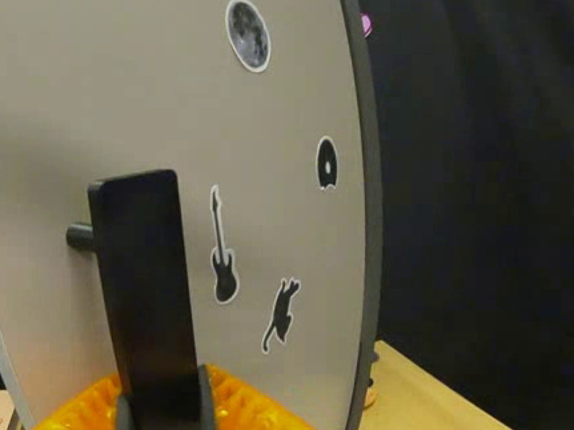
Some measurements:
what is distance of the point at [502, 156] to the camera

around 38 in

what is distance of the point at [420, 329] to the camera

around 42 in

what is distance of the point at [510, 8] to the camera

around 33 in

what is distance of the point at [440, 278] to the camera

around 42 in

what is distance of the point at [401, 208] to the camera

around 39 in

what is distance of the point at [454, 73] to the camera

around 39 in

